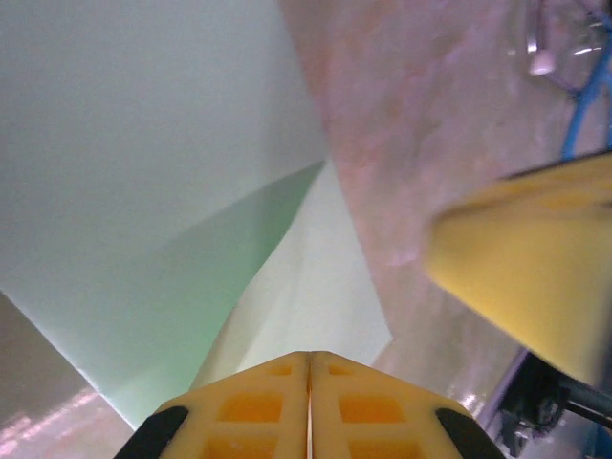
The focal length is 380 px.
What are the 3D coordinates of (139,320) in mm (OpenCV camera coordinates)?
(-45, 24, 100)

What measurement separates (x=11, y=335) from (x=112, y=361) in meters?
0.024

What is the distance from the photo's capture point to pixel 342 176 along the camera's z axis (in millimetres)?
143

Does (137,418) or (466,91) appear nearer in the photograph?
(137,418)

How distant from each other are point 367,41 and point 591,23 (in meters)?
0.273

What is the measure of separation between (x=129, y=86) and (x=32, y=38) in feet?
0.064

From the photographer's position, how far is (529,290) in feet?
0.253

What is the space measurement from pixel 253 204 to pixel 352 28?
0.074m

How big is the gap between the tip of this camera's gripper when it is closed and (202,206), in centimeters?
4.9

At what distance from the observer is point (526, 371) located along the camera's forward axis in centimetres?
32.4

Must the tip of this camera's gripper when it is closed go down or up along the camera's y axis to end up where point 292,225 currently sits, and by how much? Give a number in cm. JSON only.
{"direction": "up", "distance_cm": 3.1}

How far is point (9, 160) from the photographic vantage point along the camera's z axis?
7.7 cm

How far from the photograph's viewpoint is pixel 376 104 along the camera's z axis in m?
0.149

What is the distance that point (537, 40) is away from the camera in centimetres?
22.5

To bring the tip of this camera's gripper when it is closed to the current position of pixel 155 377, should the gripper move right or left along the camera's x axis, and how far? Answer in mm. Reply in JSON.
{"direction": "left", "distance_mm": 44}

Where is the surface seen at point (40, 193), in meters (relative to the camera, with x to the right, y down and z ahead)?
(-0.058, -0.008, 0.081)

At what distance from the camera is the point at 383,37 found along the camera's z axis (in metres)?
0.146

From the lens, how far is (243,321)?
0.402ft

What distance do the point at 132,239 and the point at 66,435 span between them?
0.051 meters

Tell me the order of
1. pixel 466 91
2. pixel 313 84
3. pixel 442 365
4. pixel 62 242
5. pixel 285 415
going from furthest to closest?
pixel 442 365
pixel 466 91
pixel 313 84
pixel 62 242
pixel 285 415

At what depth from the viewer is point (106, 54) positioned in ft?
0.280

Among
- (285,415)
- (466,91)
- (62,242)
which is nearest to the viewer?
(285,415)

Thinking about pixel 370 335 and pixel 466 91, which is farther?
pixel 466 91

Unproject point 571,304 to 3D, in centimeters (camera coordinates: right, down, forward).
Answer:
(5.1, 1.5, 7.2)

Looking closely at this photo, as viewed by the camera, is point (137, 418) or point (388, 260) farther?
point (388, 260)

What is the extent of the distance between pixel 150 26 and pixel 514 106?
227 mm

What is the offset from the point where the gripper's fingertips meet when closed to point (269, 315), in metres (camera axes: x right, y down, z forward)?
(-0.014, 0.000, 0.034)
